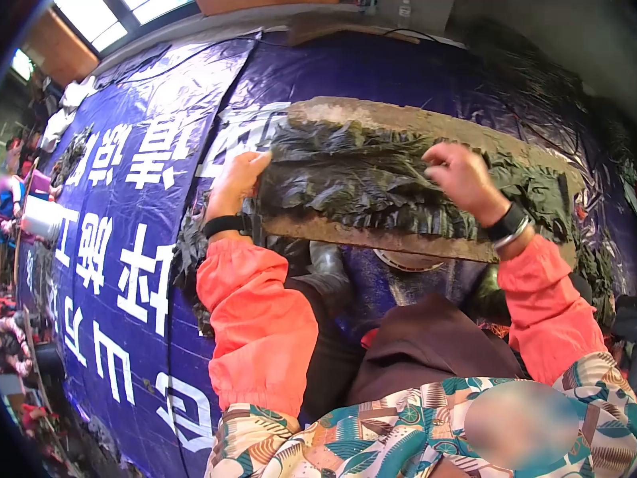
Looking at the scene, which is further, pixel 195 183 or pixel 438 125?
pixel 195 183

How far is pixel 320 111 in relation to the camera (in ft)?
1.453

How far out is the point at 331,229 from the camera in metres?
0.398

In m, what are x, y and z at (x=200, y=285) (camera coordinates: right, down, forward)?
(-0.152, 0.059, 0.285)

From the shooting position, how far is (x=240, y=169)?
0.348 meters

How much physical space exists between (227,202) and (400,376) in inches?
13.01

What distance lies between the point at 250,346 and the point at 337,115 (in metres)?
0.422

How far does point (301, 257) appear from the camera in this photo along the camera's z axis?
2.551ft

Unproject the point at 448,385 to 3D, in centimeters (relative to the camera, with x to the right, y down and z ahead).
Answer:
(14.2, 16.6, 21.0)

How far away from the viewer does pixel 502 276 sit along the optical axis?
266 mm

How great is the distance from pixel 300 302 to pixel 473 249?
1.013 ft

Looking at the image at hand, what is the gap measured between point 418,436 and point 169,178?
1194mm

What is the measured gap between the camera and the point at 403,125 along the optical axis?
41.7cm

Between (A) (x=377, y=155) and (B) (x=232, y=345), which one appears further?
(A) (x=377, y=155)

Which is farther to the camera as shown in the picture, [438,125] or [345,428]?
[438,125]

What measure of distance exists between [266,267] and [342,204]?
0.558ft

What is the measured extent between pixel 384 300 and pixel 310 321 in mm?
458

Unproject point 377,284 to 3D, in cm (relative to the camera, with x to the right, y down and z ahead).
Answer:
(18.3, 14.2, 74.4)

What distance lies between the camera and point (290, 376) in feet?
0.775

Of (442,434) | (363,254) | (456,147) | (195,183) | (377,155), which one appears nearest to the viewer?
(442,434)

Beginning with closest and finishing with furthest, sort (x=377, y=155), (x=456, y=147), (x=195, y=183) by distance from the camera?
(x=456, y=147) → (x=377, y=155) → (x=195, y=183)

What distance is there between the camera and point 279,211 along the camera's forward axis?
0.410 metres

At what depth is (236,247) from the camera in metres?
0.296
